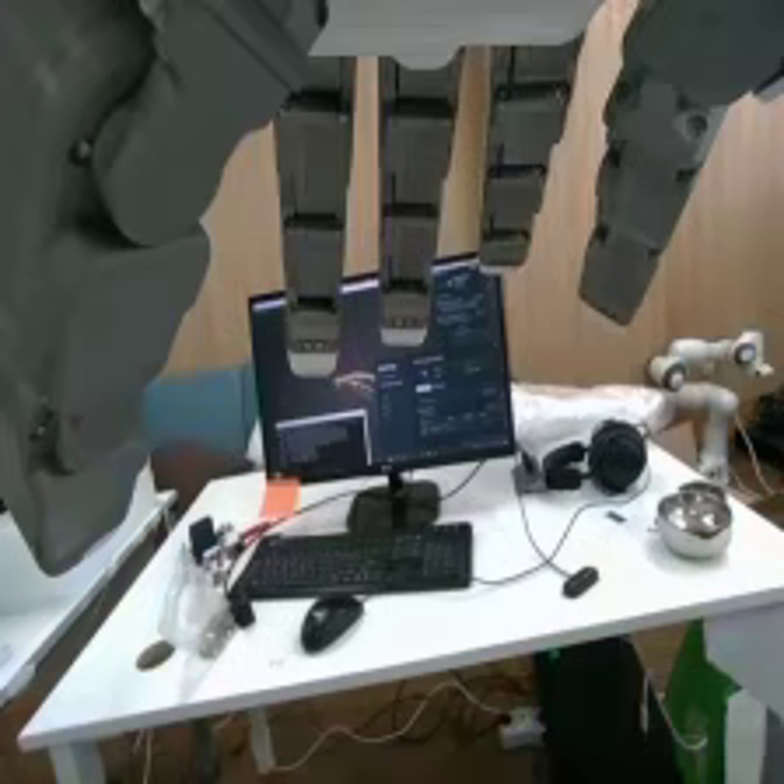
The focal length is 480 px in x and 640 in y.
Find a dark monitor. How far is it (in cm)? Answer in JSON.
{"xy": [442, 400], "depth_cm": 100.5}
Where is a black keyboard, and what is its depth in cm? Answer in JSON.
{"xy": [439, 558], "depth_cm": 85.8}
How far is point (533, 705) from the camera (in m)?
1.532
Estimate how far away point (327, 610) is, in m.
0.748
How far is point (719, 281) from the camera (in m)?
2.678
